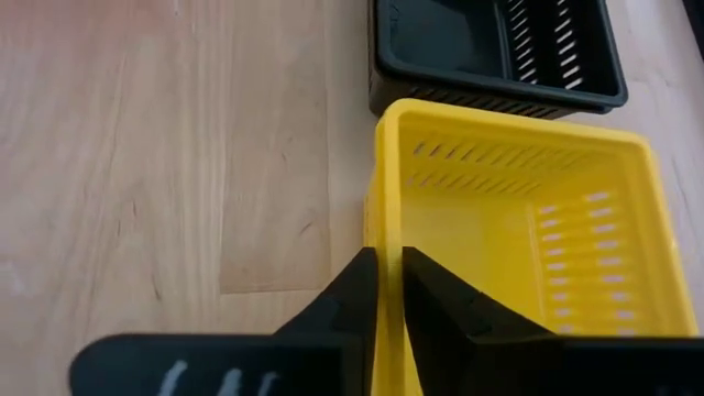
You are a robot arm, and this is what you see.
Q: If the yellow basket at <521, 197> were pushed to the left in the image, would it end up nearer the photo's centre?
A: yes
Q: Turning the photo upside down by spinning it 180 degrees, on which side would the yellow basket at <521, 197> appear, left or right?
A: left
